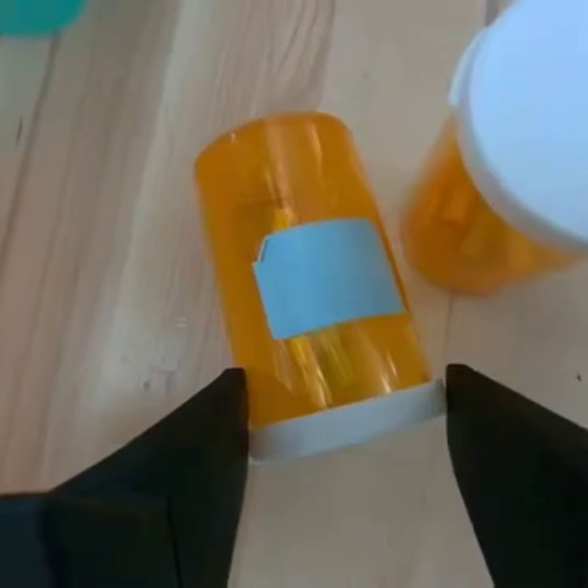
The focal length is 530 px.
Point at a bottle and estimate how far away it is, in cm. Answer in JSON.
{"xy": [343, 386], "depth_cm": 9.9}
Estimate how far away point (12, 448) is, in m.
0.135
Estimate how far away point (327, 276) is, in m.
0.104
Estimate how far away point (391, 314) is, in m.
0.106
